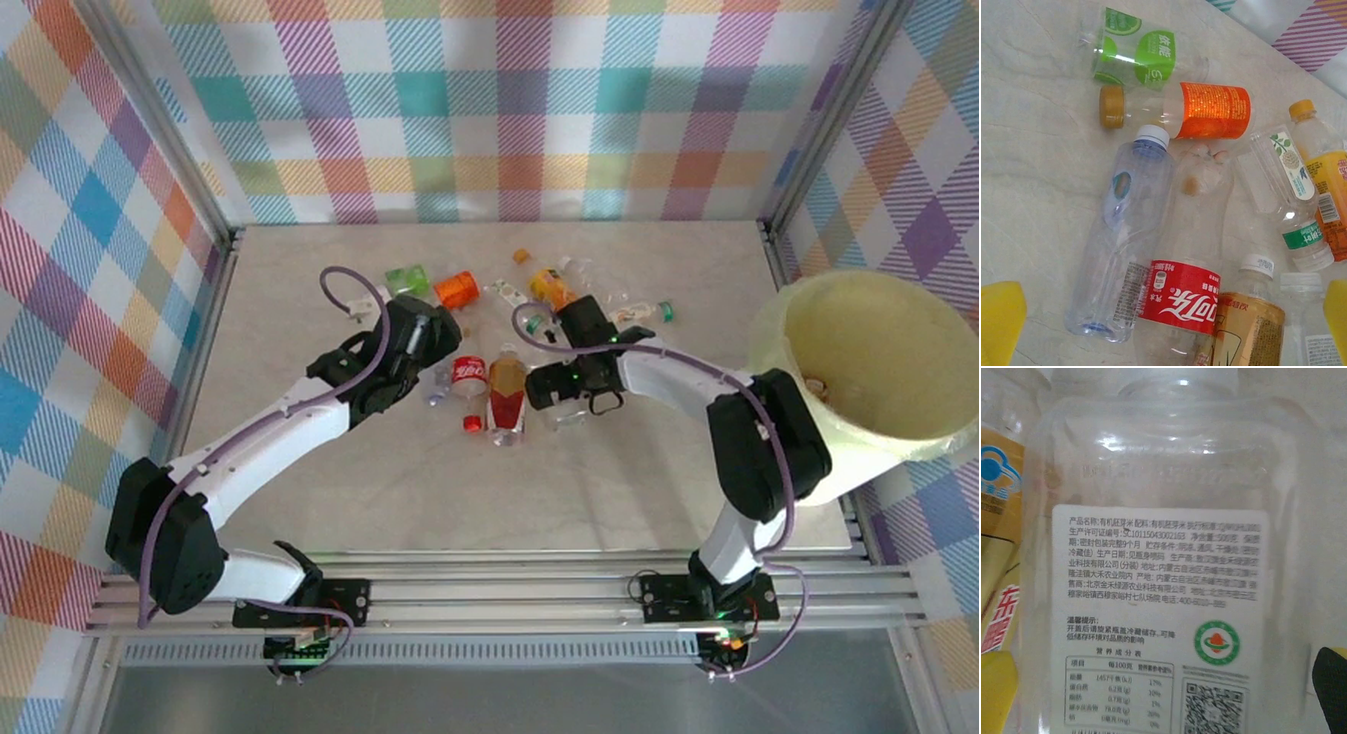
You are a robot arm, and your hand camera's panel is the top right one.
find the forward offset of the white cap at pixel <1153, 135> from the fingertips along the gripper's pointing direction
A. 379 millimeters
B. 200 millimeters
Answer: B
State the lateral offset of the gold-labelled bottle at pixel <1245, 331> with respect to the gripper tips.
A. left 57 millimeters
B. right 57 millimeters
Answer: B
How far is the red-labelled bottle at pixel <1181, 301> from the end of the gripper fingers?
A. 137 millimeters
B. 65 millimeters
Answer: A
